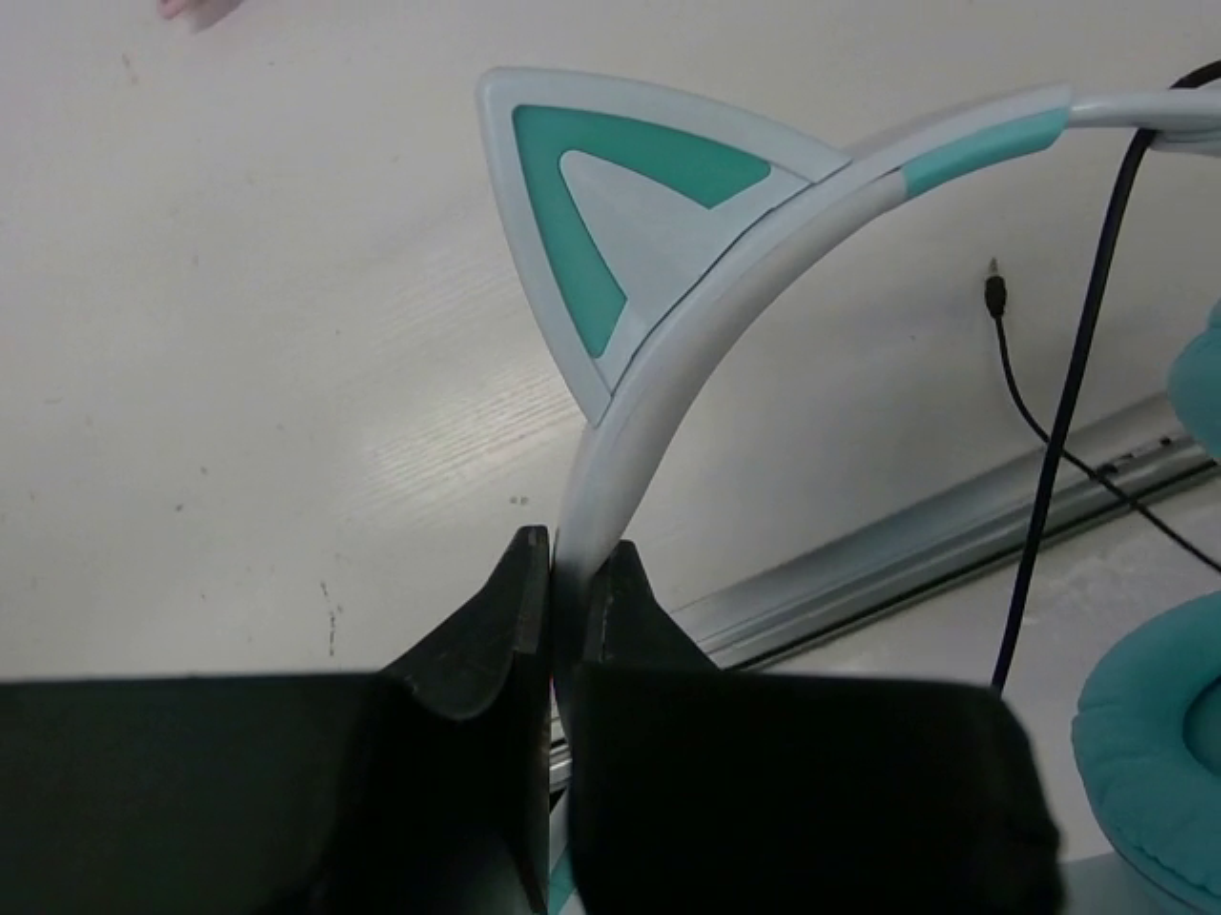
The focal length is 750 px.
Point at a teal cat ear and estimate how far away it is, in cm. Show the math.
Pixel: (630, 182)
Edges: (493, 71), (703, 273)
Apparent size = sqrt((703 - 493)^2 + (273 - 71)^2) = 291 px
Physical size: about 4.0 cm
Depth = focal length * physical size / apparent size = 750 * 4.0 / 291 = 10.3 cm
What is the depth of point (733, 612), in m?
0.37
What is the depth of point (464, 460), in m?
0.38
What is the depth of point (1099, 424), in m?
0.34
